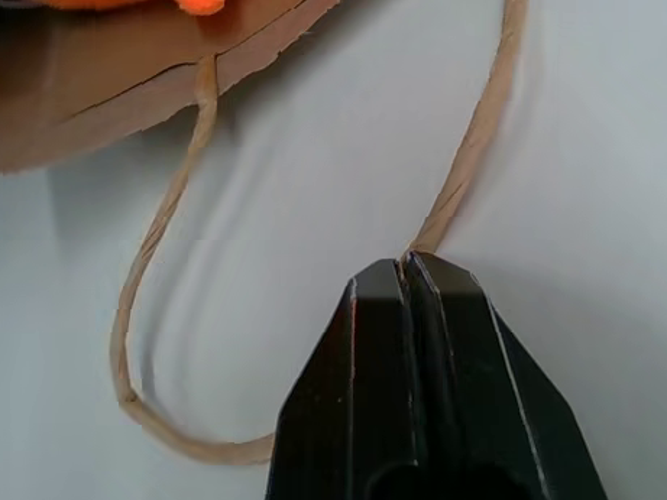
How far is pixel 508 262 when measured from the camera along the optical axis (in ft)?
0.32

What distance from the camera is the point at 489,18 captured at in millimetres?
107

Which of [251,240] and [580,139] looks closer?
[580,139]

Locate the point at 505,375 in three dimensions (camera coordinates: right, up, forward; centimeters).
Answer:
(2.0, -1.4, 6.5)

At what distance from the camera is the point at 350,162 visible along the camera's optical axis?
0.404 feet

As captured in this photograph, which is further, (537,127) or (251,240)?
(251,240)

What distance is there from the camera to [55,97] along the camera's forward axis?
0.14 m

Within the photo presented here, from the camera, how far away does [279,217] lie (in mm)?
133

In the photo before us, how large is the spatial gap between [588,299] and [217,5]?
3.77 inches

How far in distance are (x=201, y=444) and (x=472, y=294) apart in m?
0.08

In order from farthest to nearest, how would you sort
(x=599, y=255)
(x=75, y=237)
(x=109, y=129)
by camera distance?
(x=75, y=237) → (x=109, y=129) → (x=599, y=255)

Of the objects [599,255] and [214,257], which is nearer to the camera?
[599,255]

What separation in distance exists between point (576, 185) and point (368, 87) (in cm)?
5.2

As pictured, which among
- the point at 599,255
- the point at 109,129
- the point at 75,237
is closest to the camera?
the point at 599,255

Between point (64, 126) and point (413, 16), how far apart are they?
8.4 centimetres

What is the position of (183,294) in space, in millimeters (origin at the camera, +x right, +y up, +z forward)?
(-37, -11, 143)

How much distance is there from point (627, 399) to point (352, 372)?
4.6 centimetres

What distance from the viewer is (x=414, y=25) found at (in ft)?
0.39

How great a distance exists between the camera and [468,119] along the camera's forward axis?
10.5cm

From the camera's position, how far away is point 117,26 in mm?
138

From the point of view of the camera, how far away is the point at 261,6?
121 mm

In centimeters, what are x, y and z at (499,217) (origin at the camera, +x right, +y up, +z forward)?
(3.0, 0.6, 10.0)
